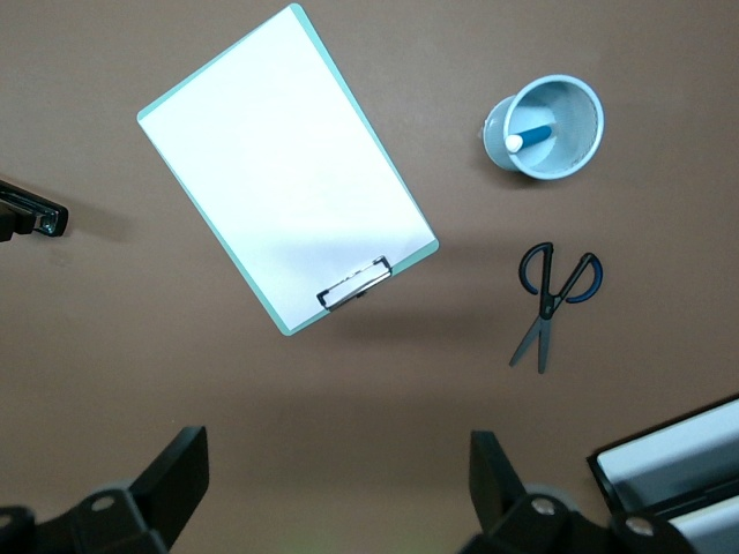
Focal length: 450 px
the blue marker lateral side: right
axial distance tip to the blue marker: 29.0 centimetres
